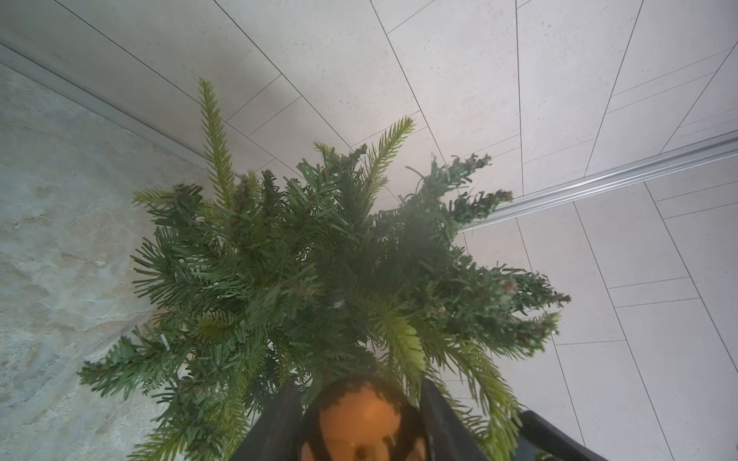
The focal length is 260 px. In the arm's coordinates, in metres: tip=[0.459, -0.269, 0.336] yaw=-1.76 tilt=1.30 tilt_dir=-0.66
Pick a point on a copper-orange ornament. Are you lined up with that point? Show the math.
Copper-orange ornament: at (359, 423)
Going straight down, the gripper lands at: (196, 397)
Offset right in the picture ~ -0.027 m (measured parallel to the ground, though from here the point appears right of the landing spot)
Offset up in the picture ~ -0.010 m
Picture right, in the arm's axes = (cos(yaw), sin(yaw)) = (cos(-1.76), sin(-1.76)) = (-0.188, -0.982)
Picture up, in the arm's axes = (-sin(yaw), cos(yaw)) = (0.982, -0.188)
Move = offset right * picture right + offset up * picture up = -0.027 * (-0.188, -0.982) + (-0.010) * (0.982, -0.188) = (-0.005, 0.028) m
New position = tip + move = (0.459, -0.269) + (-0.005, 0.028) = (0.454, -0.241) m
Length of the move = sqrt((-0.005)**2 + 0.028**2) = 0.028 m
Lined up (within 0.02 m)? 0.028 >= 0.02, so no
